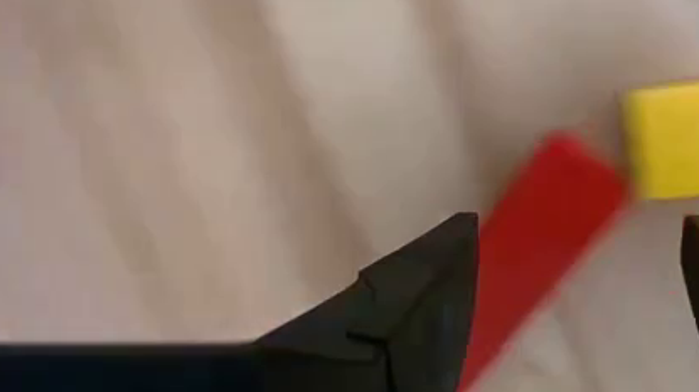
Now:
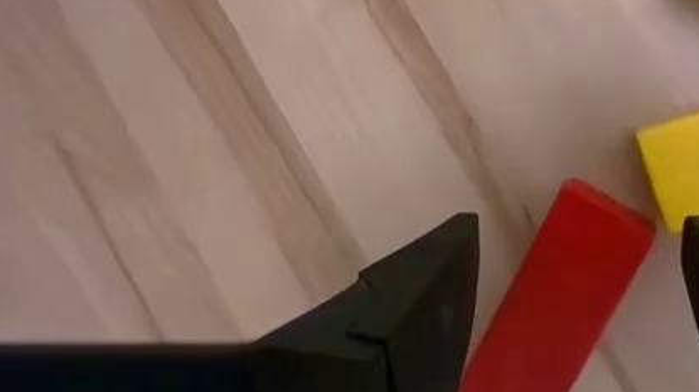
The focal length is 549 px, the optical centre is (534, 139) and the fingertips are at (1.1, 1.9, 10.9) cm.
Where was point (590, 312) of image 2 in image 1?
[552, 261]
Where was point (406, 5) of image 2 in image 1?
out of view
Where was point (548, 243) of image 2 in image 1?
[524, 193]
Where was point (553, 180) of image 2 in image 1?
[537, 126]
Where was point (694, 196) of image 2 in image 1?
[679, 167]
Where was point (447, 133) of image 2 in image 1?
[433, 62]
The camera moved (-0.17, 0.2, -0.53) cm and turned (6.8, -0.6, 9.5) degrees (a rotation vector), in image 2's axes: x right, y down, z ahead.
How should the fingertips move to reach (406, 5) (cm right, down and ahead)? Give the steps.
In image 1: out of view, so can't triangulate
Depth ≈ 14.7 cm
Right of the camera = (x − centre x) × depth / focal length = (406 − 534) × 14.7 / 549 = -3.4 cm
Down from the camera = (y − centre y) × depth / focal length = (5 − 139) × 14.7 / 549 = -3.6 cm
Offset = (right, down, depth) − fingertips = (-3.4, -3.6, 14.7) − (1.1, 1.9, 10.9) = (-4.5, -5.5, 3.8) cm
Is that point where the fingertips would close? no
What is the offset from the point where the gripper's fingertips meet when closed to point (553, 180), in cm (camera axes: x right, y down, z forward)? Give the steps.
In image 1: (537, 126)
Lens distortion: small
Corrected for the turn = (537, 126) rotated by (-6.8, 0.6, -9.5) degrees = (546, 190)
Disparity in y = 190 − 180 = 10 px
Pixels from centre = 190 − 139 = 51 px
Depth = (focal length × move down − pixels from centre × move ahead) / disparity = (549 × 0.2 − 51 × (-0.53)) / 10 = (109.8 − (-27.03)) / 10 = 136.83 / 10 = 13.7 cm
Right of the camera = (x − centre x) × depth / focal length = (553 − 534) × 13.7 / 549 = 0.5 cm
Down from the camera = (y − centre y) × depth / focal length = (180 − 139) × 13.7 / 549 = 1.0 cm
Offset = (right, down, depth) − fingertips = (0.5, 1.0, 13.7) − (1.1, 1.9, 10.9) = (-0.6, -0.9, 2.8) cm
Is that point where the fingertips would close? no
